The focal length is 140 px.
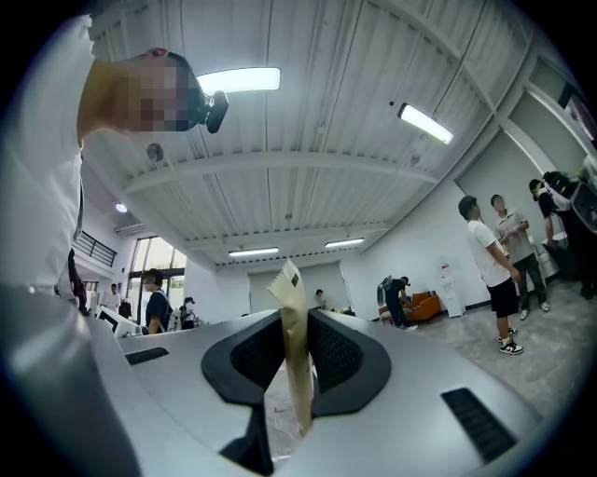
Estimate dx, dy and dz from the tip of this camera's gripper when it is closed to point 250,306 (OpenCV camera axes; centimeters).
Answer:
(-157.2, 214.3, 404.2)

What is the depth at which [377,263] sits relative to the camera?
14.786ft

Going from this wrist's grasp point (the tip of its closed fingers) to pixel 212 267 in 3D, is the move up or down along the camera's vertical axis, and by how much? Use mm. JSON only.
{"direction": "down", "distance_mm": 906}

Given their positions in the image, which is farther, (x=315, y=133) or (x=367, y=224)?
(x=367, y=224)

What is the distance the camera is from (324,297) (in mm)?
4535

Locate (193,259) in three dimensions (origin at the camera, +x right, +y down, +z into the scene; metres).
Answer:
(-2.839, 0.554, 3.246)

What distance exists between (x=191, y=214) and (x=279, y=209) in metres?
1.643

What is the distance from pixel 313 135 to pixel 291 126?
29.9cm

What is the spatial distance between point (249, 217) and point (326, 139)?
6.241 feet

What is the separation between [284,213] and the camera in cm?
272.9

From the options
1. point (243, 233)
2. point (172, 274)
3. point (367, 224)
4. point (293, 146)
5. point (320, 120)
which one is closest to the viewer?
point (320, 120)

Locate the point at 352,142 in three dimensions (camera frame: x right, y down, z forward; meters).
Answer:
(0.701, -1.295, 1.607)

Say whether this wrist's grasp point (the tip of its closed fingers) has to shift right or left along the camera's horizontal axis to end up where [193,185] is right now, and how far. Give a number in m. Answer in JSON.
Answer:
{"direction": "left", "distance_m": 1.548}

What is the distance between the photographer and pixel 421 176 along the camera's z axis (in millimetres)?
2034

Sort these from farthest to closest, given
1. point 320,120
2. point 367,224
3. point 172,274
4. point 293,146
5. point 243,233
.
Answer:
point 172,274, point 367,224, point 243,233, point 293,146, point 320,120

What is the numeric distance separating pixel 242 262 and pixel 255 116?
4.276 m

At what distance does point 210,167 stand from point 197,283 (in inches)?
174.10

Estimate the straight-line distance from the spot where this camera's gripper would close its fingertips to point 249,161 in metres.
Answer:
1.741

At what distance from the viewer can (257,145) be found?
1476mm

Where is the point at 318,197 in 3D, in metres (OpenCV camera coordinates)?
(0.342, -0.758, 2.483)

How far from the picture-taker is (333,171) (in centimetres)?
202.8

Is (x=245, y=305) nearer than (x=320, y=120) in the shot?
No

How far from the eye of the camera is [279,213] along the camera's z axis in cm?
270.4

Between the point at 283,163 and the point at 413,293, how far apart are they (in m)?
4.159

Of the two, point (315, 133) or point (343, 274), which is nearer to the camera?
point (315, 133)

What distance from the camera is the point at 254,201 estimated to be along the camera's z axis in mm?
2298

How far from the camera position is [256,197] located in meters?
2.231
